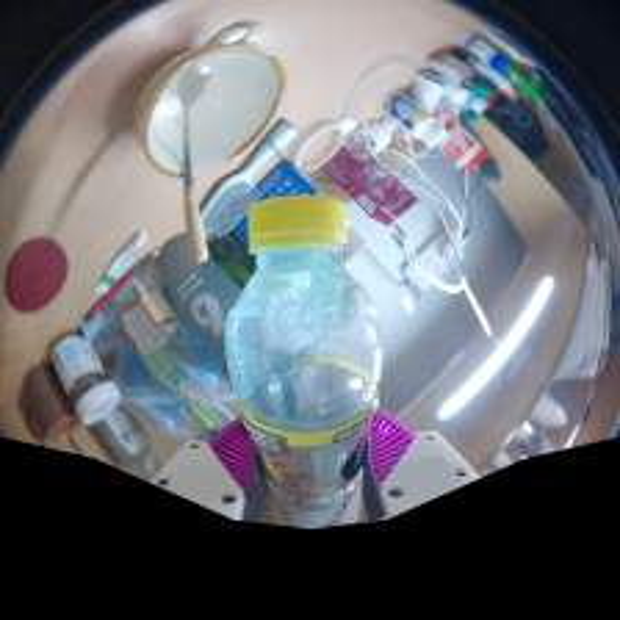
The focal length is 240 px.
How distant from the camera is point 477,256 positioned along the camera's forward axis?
54.4 cm

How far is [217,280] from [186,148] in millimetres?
170

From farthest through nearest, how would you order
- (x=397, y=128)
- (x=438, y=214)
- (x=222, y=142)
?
(x=438, y=214) > (x=397, y=128) > (x=222, y=142)

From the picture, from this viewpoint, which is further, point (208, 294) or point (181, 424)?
point (181, 424)

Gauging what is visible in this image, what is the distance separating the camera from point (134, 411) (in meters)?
0.308

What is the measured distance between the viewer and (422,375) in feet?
1.806

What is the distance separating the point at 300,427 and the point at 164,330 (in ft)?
0.885

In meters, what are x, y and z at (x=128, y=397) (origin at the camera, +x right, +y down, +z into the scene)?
(-0.321, 0.156, 0.309)

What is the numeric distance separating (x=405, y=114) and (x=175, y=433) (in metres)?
0.650

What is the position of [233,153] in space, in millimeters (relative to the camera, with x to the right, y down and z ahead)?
(-58, -115, 145)

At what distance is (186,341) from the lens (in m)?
0.288

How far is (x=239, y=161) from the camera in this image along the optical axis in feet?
0.795

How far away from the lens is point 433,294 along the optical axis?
0.555 metres

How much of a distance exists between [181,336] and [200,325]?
0.053 metres

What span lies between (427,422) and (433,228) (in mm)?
468

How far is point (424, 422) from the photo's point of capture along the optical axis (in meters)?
0.378

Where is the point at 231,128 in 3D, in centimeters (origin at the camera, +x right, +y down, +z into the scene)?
(-5.8, -13.0, 13.0)

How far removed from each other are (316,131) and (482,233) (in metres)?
0.557

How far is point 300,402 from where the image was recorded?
7.3 cm

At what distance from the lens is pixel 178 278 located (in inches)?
10.26

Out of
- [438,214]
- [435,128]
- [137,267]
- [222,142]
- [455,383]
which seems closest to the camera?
[222,142]

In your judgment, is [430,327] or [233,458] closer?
[233,458]

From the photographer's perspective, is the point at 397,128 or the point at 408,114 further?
the point at 397,128
